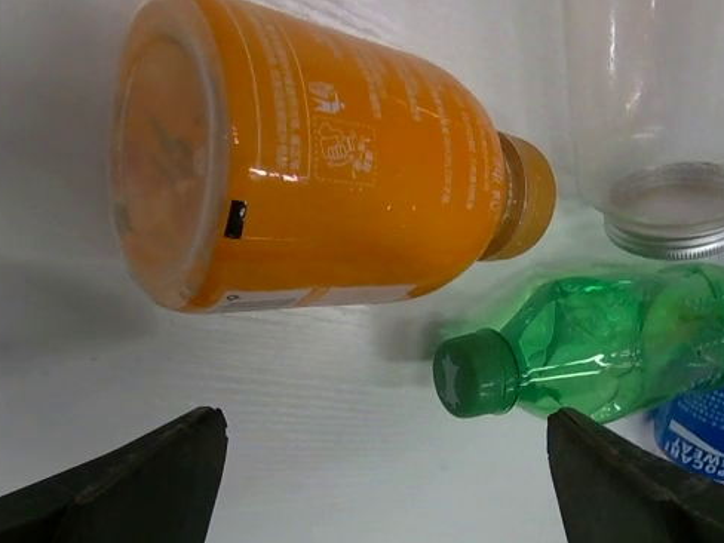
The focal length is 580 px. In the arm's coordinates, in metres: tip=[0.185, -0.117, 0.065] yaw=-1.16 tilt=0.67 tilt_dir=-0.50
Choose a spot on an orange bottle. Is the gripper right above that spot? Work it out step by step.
Orange bottle: at (303, 165)
Going straight down, the gripper lands at: (297, 328)
Error right in the picture ~ -0.020 m
Error up in the picture ~ 0.066 m
Picture right, in the arm's axes = (cos(yaw), sin(yaw)) = (cos(-1.16), sin(-1.16)) = (0.399, -0.917)
Picture up, in the arm's axes = (-sin(yaw), cos(yaw)) = (0.917, 0.399)
Move = error right * picture right + error up * picture up = -0.020 * (0.399, -0.917) + 0.066 * (0.917, 0.399) = (0.053, 0.045) m
Goal = tip + move = (0.185, -0.117) + (0.053, 0.045) = (0.238, -0.072) m
Distance to move = sqrt(0.053**2 + 0.045**2) = 0.070 m
Lined up (within 0.02 m)? 0.070 >= 0.02, so no
